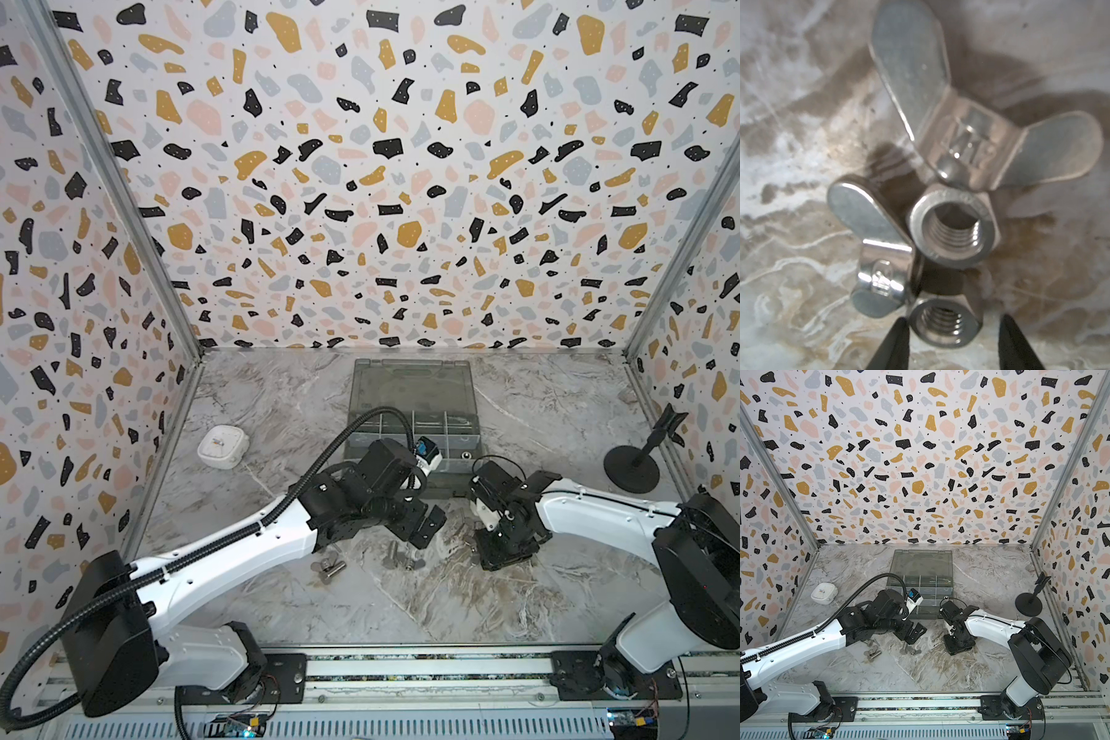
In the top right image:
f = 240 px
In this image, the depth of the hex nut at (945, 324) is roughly 8.7 centimetres.
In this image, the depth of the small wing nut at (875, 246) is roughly 7.3 centimetres.
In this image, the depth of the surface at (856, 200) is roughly 6.7 centimetres.
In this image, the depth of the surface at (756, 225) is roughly 9.9 centimetres.
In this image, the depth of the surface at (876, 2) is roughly 5.9 centimetres.
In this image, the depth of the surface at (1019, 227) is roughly 7.3 centimetres.
